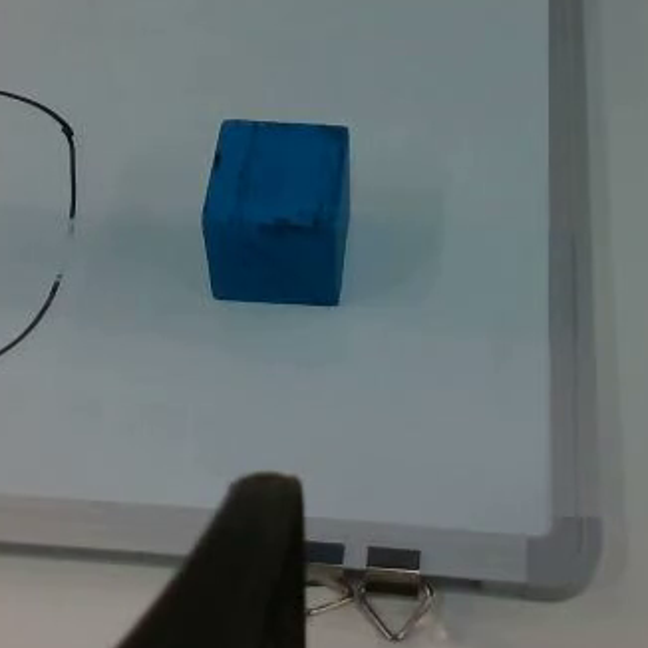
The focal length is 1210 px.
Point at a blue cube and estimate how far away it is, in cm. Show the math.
Position in the image: (275, 209)
Edges: (270, 300), (281, 124)
Apparent size = √((281 − 270)² + (300 − 124)²) = 176 px
Actual size ≈ 6.6 cm
Depth = focal length × actual size / apparent size = 1210 × 6.6 / 176 = 45.4 cm
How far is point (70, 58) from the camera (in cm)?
54.9
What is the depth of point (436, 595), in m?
0.388
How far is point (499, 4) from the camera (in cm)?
56.0
